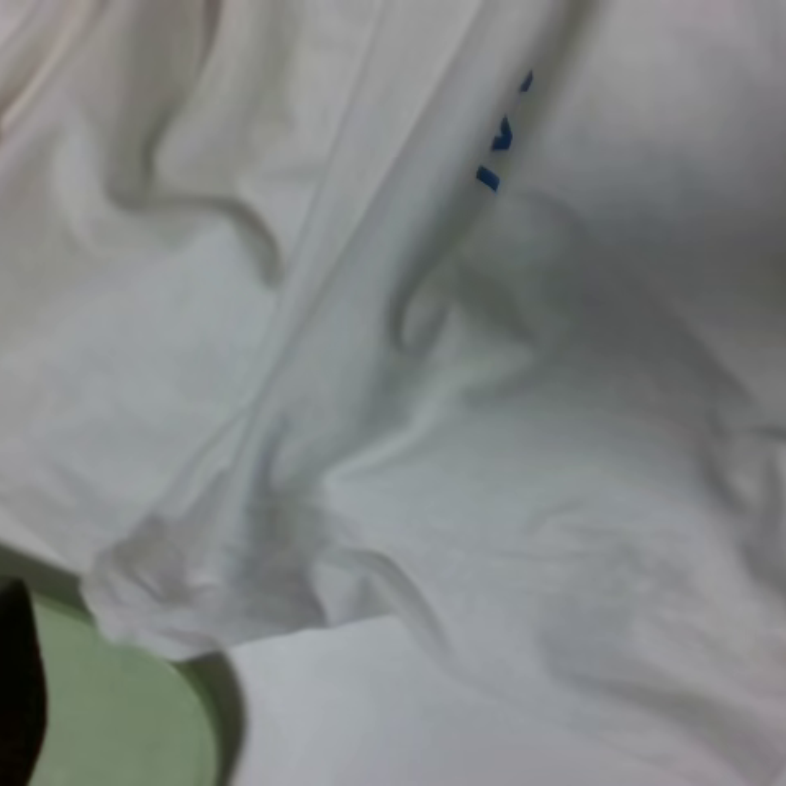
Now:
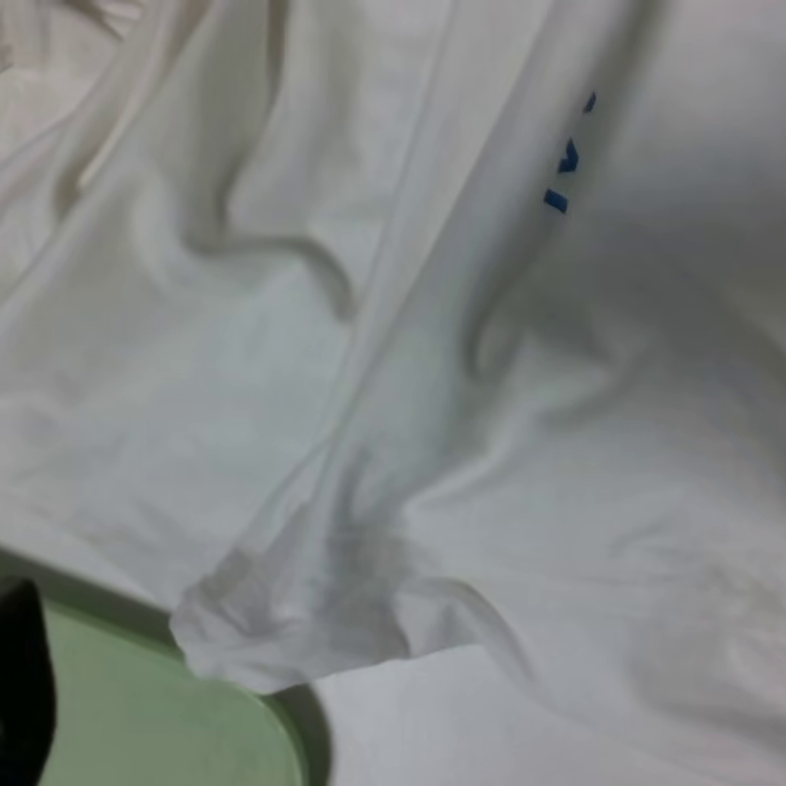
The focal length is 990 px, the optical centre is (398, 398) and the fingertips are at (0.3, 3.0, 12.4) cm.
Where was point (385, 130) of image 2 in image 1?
[321, 93]
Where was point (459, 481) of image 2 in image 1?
[379, 453]
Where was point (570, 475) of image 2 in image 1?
[489, 452]
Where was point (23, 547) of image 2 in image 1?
out of view
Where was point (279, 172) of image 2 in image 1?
[210, 129]
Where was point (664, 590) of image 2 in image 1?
[576, 568]
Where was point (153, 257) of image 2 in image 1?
[74, 208]
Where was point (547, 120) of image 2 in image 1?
[483, 96]
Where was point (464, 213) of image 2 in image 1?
[396, 183]
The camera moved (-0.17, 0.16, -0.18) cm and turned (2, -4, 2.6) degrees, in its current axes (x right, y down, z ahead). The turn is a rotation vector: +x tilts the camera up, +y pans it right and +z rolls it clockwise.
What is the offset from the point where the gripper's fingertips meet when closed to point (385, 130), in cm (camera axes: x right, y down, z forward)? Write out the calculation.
Match in image 1: (321, 93)
Lens distortion: small
Without the rotation = (321, 93) rotated by (-2, 4, -2.6) degrees = (378, 134)
Parallax in x = 378 - 385 = -7 px, too small to triangulate
Estimated depth ~ 29.6 cm
Right of the camera = (x - centre x) * depth / focal length = (385 - 398) * 29.6 / 990 = -0.4 cm
Down from the camera = (y - centre y) * depth / focal length = (130 - 398) * 29.6 / 990 = -8.0 cm
Offset = (right, down, depth) - fingertips = (-0.4, -8.0, 29.6) - (0.3, 3.0, 12.4) = (-0.7, -11.0, 17.2) cm
Between the fingers? no
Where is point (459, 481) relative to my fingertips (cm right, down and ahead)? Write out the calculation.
Match in image 1: (379, 453)
Lens distortion: small
Without the rotation = (379, 453) rotated by (-2, 4, -2.6) degrees = (451, 487)
Parallax in x = 451 - 459 = -8 px, too small to triangulate
Estimated depth ~ 28.2 cm
Right of the camera = (x - centre x) * depth / focal length = (459 - 398) * 28.2 / 990 = 1.7 cm
Down from the camera = (y - centre y) * depth / focal length = (481 - 398) * 28.2 / 990 = 2.4 cm
Offset = (right, down, depth) - fingertips = (1.7, 2.4, 28.2) - (0.3, 3.0, 12.4) = (1.4, -0.6, 15.8) cm
Between the fingers? no
